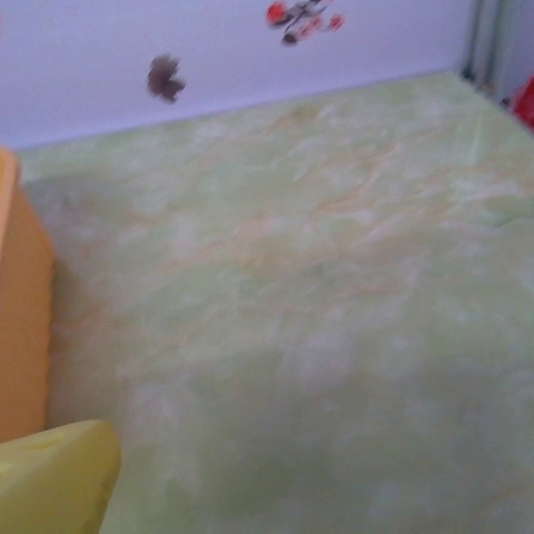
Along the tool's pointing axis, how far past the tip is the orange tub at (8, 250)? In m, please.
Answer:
Around 0.097 meters forward.
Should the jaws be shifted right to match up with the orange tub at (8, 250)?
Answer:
No.
